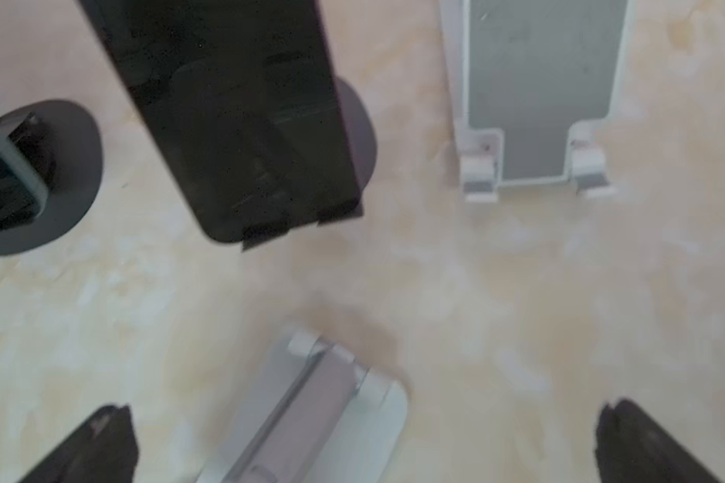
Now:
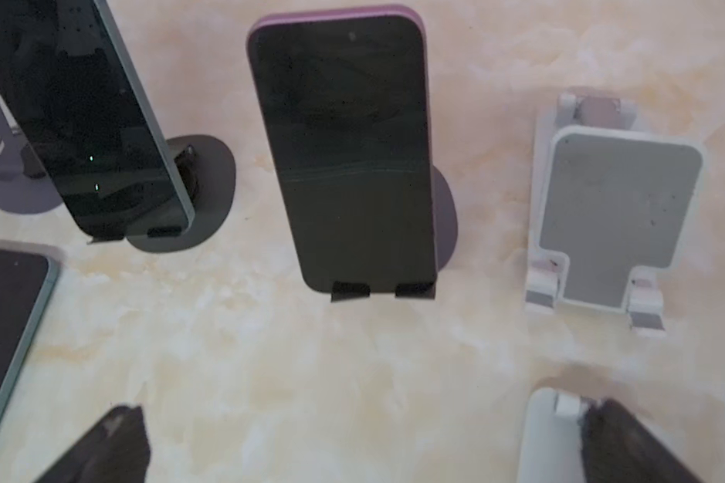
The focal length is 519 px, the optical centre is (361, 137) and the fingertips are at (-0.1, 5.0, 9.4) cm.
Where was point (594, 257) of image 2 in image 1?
[529, 125]
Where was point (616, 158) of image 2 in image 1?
out of view
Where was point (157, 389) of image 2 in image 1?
[48, 415]
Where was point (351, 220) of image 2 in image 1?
[244, 142]
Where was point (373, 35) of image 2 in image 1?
out of view
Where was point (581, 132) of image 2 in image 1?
out of view
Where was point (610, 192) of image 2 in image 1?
[536, 44]
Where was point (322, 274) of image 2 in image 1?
[227, 222]
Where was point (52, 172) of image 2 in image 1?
out of view
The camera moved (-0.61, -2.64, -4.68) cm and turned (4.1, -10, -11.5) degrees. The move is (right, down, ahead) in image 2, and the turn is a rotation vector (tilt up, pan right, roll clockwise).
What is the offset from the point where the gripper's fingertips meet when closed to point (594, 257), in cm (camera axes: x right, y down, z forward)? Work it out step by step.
In image 1: (529, 125)
Lens distortion: small, but non-square pixels can throw off triangulation
Depth by eye ≈ 25.8 cm
Right of the camera ≈ 11.6 cm
Down from the camera ≈ 5.6 cm
From the fingertips = (right, down, depth) - fingertips = (11.6, 5.6, 25.8) - (-0.1, 5.0, 9.4) = (11.7, 0.6, 16.4) cm
Between the fingers? no
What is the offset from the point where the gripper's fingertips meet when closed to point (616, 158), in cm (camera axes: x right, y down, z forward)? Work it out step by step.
In image 1: out of view, so can't triangulate
Depth by eye ≈ 23.3 cm
Right of the camera = (x - centre x) × depth / focal length = (616 - 361) × 23.3 / 519 = 11.4 cm
Down from the camera = (y - centre y) × depth / focal length = (158 - 137) × 23.3 / 519 = 0.9 cm
From the fingertips = (right, down, depth) - fingertips = (11.4, 0.9, 23.3) - (-0.1, 5.0, 9.4) = (11.5, -4.1, 13.9) cm
Between the fingers? no
